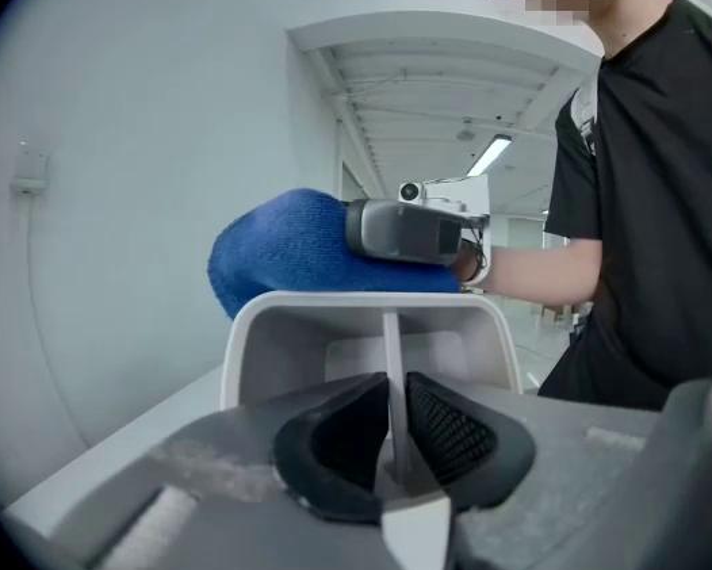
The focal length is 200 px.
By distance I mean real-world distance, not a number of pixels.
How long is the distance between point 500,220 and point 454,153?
6.177ft

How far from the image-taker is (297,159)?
1.149 meters

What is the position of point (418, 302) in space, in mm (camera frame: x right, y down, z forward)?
(33, 10, 103)

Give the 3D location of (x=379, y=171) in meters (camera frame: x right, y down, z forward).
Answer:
(0.375, -2.039, 3.341)

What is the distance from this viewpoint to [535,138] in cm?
144.6

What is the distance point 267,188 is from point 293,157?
0.338m

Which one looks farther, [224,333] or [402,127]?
[402,127]

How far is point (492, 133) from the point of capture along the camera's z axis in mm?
1722

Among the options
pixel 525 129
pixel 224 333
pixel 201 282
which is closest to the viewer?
pixel 201 282

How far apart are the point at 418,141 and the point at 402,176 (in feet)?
4.093

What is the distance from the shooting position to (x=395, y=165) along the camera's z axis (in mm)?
3058

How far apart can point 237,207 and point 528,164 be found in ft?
11.477

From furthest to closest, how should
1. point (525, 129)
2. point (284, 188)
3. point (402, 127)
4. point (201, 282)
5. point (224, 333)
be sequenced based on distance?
1. point (402, 127)
2. point (525, 129)
3. point (284, 188)
4. point (224, 333)
5. point (201, 282)

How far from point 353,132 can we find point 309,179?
3.669ft

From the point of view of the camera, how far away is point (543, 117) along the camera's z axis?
1.045m

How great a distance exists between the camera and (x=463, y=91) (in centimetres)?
123.4

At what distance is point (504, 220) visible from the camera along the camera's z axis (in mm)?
3309

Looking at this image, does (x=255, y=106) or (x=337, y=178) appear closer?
(x=255, y=106)

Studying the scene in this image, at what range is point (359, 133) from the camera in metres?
2.031

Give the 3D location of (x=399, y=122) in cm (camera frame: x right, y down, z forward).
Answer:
(44.1, -186.2, 190.5)

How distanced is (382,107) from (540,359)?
318.3 cm

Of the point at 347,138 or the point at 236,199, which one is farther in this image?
the point at 347,138

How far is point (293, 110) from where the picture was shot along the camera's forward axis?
990mm
